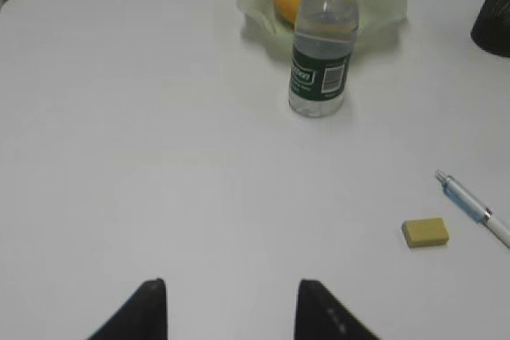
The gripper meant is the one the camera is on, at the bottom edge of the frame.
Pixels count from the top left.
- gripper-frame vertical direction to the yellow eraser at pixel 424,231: Down
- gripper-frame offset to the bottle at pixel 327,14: Right: 0.090 m; up: 0.081 m; forward: 0.330 m
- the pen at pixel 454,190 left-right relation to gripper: Right
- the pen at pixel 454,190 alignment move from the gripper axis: Right: 0.207 m; down: 0.068 m
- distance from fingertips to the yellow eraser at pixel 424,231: 0.310 m
